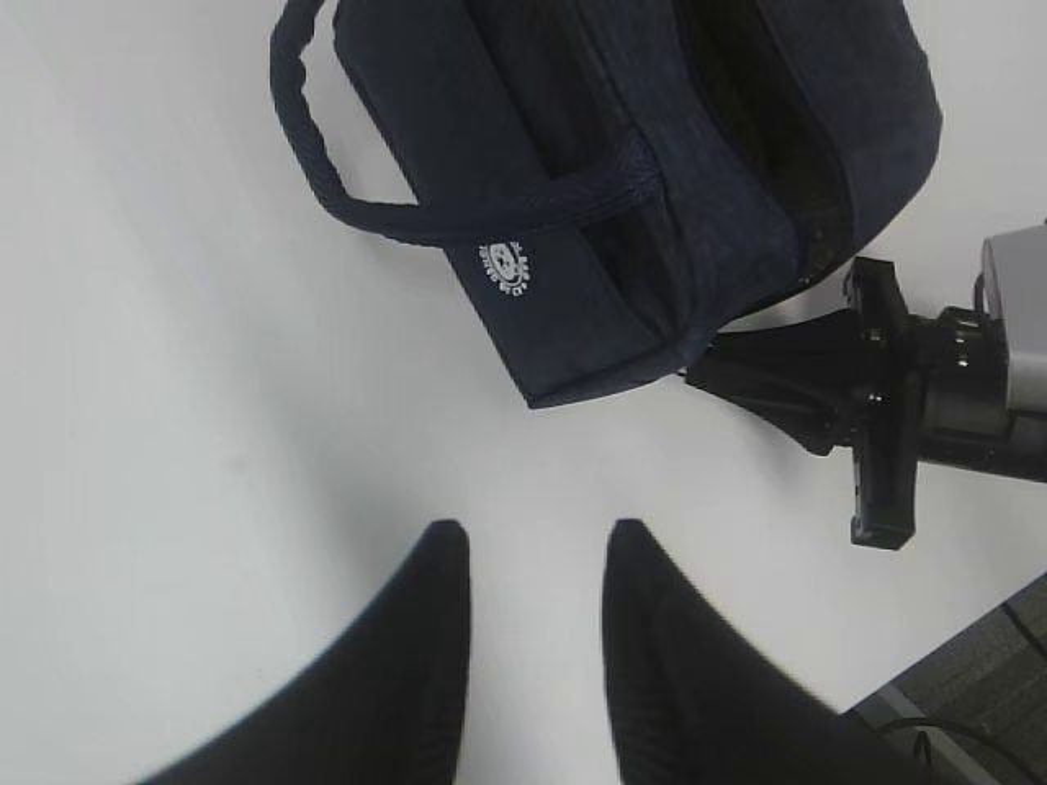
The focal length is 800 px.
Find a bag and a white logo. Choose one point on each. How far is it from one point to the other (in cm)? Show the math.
Bag: pixel (633, 172), depth ~ 23.7 cm
White logo: pixel (507, 265), depth ~ 34.8 cm
Offset across the image ~ 4.2 cm
Depth offset = 34.8 - 23.7 = 11.1 cm
Distance = sqrt(offset across the image**2 + depth offset**2) = sqrt(4.2**2 + 11.1**2) = 11.9 cm
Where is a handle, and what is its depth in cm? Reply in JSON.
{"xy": [586, 197], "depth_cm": 24.0}
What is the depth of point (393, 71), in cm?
35.1
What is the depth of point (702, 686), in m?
0.077
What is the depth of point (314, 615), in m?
0.382
